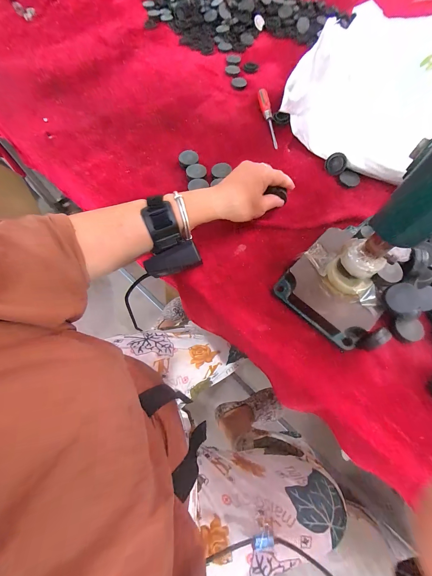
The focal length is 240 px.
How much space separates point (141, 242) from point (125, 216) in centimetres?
3.4

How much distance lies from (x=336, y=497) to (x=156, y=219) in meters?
0.47

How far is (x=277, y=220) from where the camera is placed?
36.2 centimetres

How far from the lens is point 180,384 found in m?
0.43

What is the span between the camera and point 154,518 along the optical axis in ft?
0.61

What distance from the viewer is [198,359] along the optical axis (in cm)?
44.9

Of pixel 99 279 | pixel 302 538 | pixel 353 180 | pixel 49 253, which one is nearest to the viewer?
pixel 49 253

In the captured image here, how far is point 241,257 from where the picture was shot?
346 millimetres

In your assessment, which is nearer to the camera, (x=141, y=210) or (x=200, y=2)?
(x=141, y=210)

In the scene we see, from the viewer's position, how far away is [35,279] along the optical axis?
218 mm

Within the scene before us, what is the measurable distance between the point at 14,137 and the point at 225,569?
3.768ft

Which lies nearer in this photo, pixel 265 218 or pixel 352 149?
pixel 265 218

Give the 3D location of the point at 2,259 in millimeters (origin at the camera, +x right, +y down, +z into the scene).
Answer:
(-176, -23, 197)

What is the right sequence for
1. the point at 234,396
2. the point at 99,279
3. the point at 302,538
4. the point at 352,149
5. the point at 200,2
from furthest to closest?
1. the point at 99,279
2. the point at 234,396
3. the point at 200,2
4. the point at 352,149
5. the point at 302,538

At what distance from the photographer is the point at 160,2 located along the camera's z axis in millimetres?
631

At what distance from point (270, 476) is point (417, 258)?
375 mm

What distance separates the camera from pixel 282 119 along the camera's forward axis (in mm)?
446

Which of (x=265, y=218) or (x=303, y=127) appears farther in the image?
(x=303, y=127)

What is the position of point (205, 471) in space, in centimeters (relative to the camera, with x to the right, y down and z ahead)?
(-1.7, 29.7, 38.6)

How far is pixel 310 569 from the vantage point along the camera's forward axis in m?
0.49

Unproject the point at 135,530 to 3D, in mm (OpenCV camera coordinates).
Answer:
(-58, 175, 172)

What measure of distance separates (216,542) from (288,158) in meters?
0.60

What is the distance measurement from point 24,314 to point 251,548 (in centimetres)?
39.8
